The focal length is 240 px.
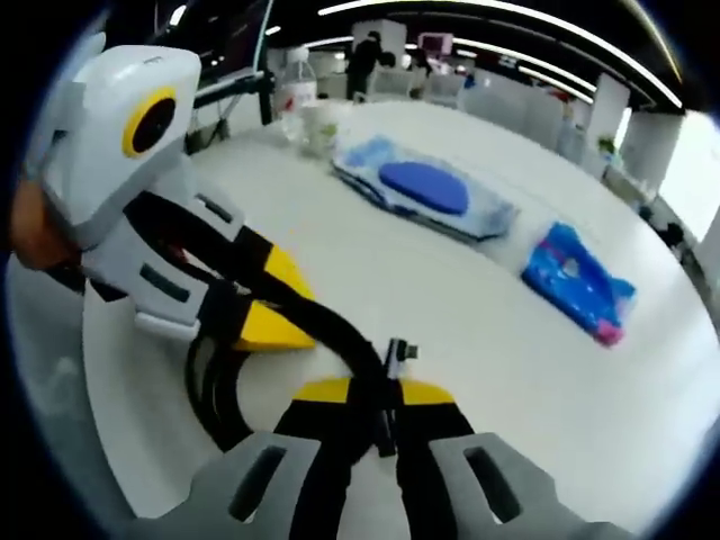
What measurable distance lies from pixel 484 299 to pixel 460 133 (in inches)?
19.79

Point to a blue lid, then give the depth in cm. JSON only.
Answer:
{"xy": [428, 191], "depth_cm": 23.6}

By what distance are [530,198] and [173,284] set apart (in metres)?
0.402

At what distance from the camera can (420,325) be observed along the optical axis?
0.149 m

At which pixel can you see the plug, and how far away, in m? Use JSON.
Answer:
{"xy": [396, 351], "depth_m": 0.125}

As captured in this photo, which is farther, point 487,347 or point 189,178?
point 487,347

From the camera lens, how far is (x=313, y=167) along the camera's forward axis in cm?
29.2

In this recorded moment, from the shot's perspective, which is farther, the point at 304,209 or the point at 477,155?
the point at 477,155

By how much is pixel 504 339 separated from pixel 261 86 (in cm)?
78.8

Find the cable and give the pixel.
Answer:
(343, 332)

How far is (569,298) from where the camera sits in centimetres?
15.5

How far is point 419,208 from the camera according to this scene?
0.225 meters

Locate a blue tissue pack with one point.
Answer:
(579,281)

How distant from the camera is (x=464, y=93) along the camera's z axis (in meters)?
2.085

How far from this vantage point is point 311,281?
0.168 m

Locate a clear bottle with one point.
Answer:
(295,83)

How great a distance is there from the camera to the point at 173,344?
4.81 inches

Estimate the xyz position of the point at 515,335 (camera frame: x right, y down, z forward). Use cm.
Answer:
(10.4, 4.4, 14.4)

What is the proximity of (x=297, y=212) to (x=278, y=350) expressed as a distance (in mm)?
141

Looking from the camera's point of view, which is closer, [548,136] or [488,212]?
[488,212]

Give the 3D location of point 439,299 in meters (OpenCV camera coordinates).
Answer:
(0.048, 0.018, 0.163)

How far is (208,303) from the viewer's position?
3.42 inches

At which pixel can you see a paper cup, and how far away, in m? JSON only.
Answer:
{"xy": [321, 126], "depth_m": 0.272}
